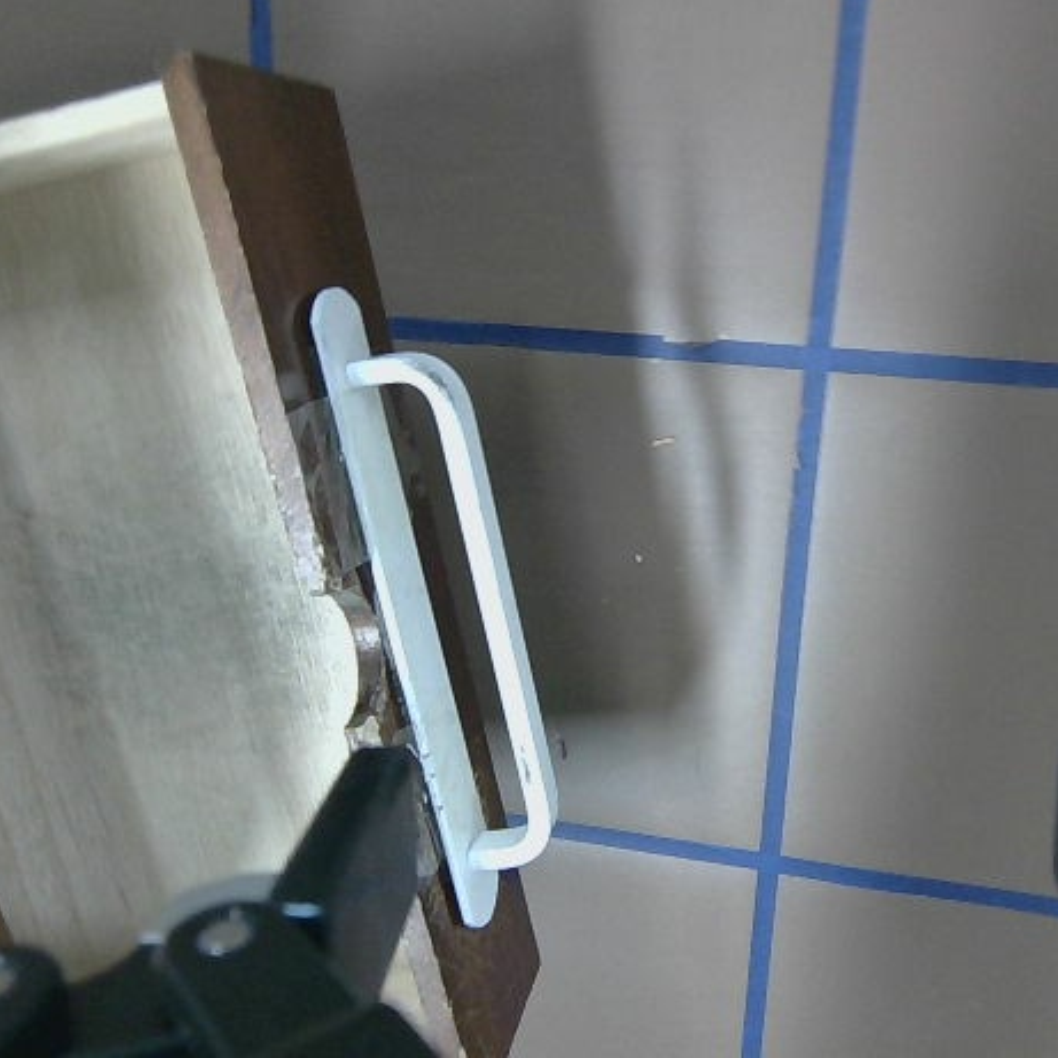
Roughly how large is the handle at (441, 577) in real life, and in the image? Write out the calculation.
Actual size: about 16.1 cm
Endpoints: (389, 357), (511, 866)
Size in the image = sqrt((511 - 389)^2 + (866 - 357)^2) = 523 px
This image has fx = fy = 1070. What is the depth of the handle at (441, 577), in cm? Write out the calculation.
Depth = focal length * actual size / size in the image = 1070 * 16.1 / 523 = 32.9 cm
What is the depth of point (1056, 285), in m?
0.397
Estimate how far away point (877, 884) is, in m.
0.485
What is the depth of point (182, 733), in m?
0.386
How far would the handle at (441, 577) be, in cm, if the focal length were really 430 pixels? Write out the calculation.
Depth = focal length * actual size / size in the image = 430 * 16.1 / 523 = 13.2 cm
